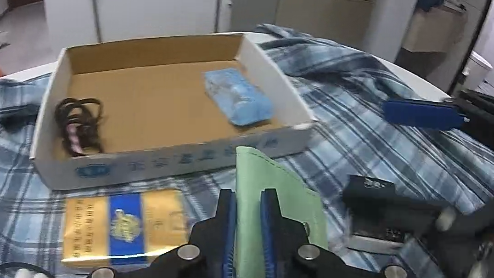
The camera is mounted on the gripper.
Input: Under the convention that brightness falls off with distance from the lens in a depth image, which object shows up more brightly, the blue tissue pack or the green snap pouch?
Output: The green snap pouch.
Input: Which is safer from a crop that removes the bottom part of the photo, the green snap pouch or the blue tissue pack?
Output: The blue tissue pack.
